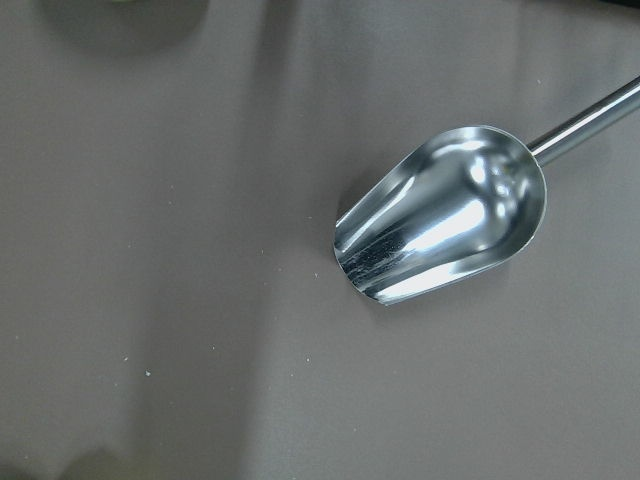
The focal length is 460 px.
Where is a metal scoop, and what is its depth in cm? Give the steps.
Location: (458, 207)
Endpoints: (472, 126), (519, 250)
Span in the image = √((519 − 472)² + (250 − 126)²) = 133 px
Real span ≈ 9.1 cm
Depth = focal length × real span / span in the image = 460 × 9.1 / 133 = 31.5 cm
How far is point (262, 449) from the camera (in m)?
0.342
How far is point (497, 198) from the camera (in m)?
0.326
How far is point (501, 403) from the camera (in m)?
0.345
